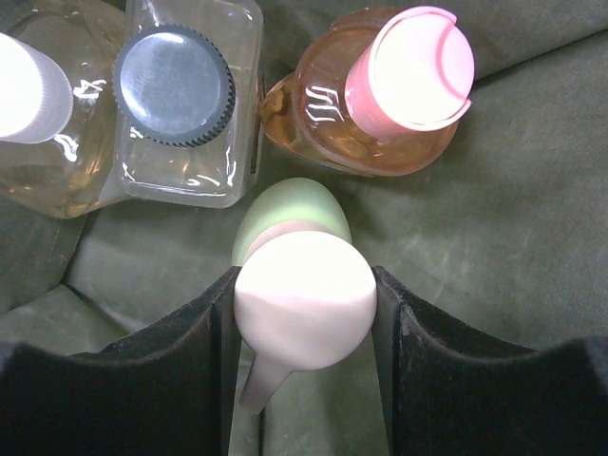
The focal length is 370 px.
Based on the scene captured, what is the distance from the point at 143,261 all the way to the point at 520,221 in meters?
0.266

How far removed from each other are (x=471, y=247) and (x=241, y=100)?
100 millimetres

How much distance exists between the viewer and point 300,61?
0.135 meters

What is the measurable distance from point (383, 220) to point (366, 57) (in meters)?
0.135

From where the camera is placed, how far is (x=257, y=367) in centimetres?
12.8

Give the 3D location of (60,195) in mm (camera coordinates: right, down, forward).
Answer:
(-98, -15, 145)

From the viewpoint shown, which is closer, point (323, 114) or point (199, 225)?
point (323, 114)

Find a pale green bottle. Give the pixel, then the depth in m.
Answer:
(290, 214), 0.164 m

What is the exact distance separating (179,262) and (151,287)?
1.16 inches

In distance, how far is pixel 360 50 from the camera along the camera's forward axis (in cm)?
12.2

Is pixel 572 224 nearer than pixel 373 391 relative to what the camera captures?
Yes

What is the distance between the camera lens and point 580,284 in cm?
9.1

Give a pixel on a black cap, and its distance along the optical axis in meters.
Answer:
(172, 85), 0.111 meters

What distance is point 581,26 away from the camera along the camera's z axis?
0.335ft

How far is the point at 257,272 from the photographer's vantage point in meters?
0.124

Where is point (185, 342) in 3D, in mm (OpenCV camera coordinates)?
(-26, 23, 78)

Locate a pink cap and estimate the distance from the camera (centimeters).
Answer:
(408, 71), 9.4 centimeters

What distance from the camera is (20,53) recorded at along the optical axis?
10.4 centimetres

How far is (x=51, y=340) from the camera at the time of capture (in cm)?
22.1

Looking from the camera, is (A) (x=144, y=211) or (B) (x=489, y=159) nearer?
(B) (x=489, y=159)

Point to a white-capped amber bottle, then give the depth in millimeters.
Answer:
(28, 85), 106 millimeters
